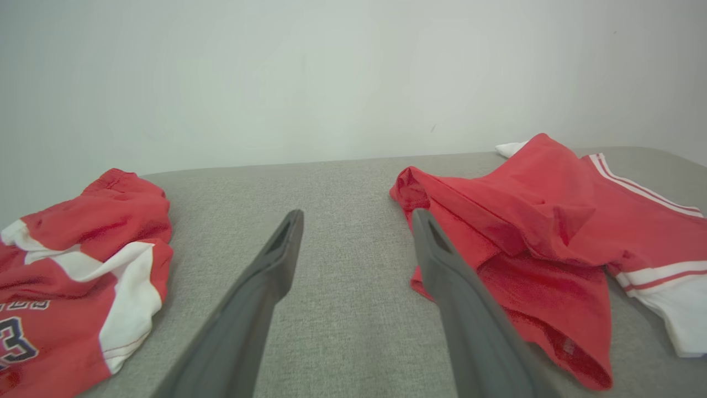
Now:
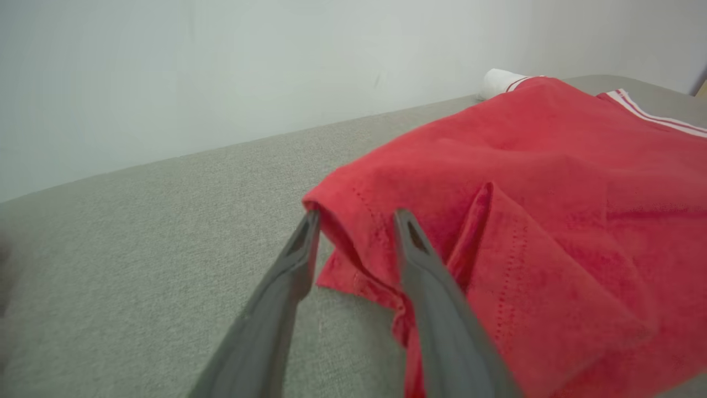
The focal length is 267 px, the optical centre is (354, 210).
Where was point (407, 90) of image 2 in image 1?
[458, 139]
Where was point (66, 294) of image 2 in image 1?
[214, 233]
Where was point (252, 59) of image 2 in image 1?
[338, 101]
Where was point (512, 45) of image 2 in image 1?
[559, 112]
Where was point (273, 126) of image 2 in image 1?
[343, 153]
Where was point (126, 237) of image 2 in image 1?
[250, 208]
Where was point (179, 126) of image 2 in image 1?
[274, 142]
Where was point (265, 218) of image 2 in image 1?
[343, 211]
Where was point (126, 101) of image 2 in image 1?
[243, 119]
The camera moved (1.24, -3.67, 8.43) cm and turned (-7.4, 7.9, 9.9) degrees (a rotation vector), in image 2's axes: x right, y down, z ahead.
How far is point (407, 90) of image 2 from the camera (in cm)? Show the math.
In image 1: (458, 139)
Lens distortion: small
Without the rotation = (458, 139) rotated by (7.4, -7.9, -9.9) degrees = (405, 90)
Disparity in x = 405 - 407 = -2 px, too small to triangulate
Depth by eye ~ 51.3 cm
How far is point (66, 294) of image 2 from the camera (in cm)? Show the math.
In image 1: (214, 233)
Lens distortion: too large to triangulate
Depth by eye ~ 15.8 cm
